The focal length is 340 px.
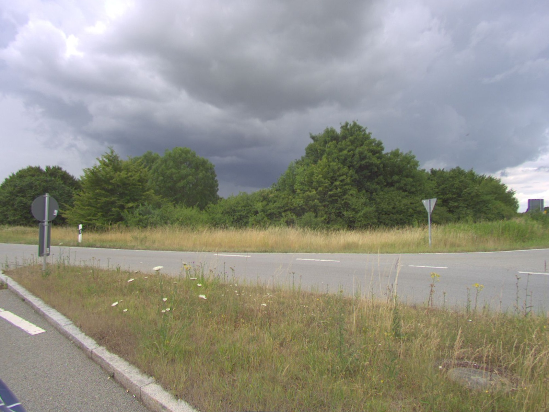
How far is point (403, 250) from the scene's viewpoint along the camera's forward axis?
1501 cm

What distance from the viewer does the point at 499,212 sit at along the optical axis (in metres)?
33.6

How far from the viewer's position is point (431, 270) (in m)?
9.30

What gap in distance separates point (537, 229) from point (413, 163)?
35.7ft

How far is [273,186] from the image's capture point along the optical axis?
32.9 metres

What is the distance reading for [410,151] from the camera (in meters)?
32.2

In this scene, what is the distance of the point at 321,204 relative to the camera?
91.7ft

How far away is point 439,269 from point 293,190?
19510mm

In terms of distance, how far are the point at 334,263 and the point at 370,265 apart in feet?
3.33

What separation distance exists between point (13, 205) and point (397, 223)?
127 feet

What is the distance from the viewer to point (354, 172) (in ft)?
95.0

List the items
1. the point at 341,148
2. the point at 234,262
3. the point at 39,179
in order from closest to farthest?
the point at 234,262
the point at 341,148
the point at 39,179

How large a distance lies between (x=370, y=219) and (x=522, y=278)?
19.2m

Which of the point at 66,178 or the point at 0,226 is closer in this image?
the point at 0,226

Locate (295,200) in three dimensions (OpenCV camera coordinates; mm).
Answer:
(1669, -405, 27460)

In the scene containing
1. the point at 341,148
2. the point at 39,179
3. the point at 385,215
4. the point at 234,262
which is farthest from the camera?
the point at 39,179

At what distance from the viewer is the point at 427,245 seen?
1553 centimetres

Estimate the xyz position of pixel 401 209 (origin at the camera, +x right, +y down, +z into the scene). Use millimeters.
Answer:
(10164, 288, 27883)

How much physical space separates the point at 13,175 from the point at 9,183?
2.24 meters

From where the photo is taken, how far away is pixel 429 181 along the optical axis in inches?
1355

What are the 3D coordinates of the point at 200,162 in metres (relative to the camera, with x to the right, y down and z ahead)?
(-7.14, -4.04, 32.72)

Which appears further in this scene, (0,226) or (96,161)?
(0,226)

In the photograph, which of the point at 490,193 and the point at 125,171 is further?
the point at 490,193
